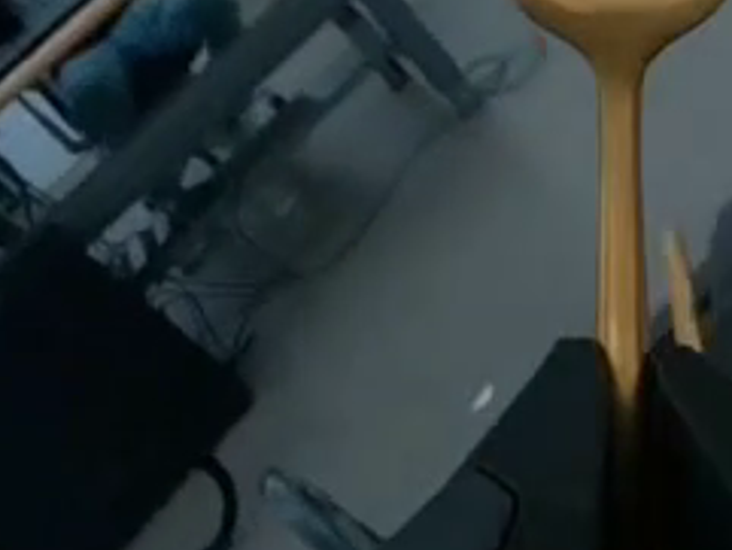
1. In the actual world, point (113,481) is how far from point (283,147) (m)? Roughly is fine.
Estimated: 1.26 meters.
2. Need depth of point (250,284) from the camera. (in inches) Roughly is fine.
It's about 109 inches away.
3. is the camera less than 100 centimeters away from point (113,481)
no
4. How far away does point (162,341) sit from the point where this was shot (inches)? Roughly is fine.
About 87 inches.
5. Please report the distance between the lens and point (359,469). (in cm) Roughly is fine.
Looks like 183 centimeters.
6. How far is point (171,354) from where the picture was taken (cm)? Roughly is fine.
I'd estimate 221 centimeters.
